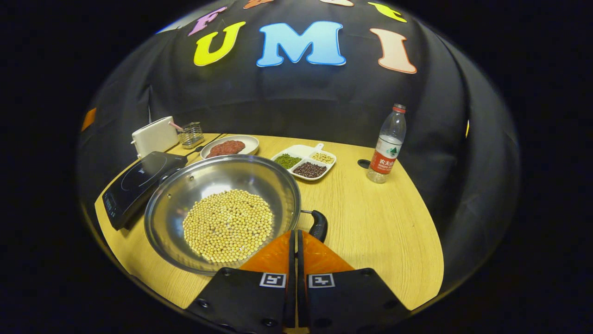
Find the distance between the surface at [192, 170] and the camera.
Its depth is about 26.2 cm.
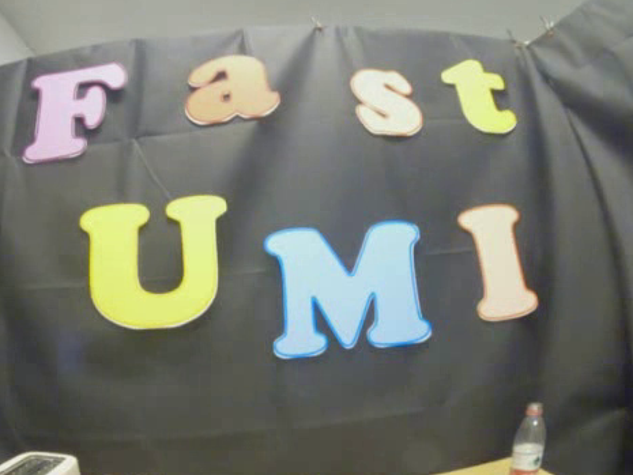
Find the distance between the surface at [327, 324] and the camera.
Its depth is about 98.3 cm.
